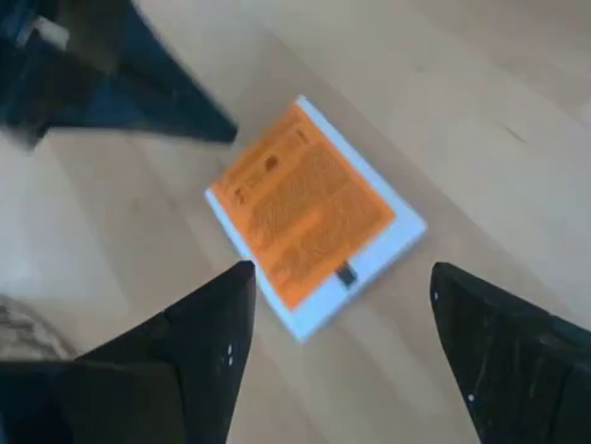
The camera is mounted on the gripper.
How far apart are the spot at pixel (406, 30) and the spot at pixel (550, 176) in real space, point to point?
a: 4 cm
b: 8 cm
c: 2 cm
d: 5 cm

b

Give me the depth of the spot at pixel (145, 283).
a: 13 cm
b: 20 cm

b

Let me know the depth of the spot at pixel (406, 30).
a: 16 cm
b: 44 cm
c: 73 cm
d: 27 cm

a

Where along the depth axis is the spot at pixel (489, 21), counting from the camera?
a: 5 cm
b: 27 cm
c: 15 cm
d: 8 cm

c

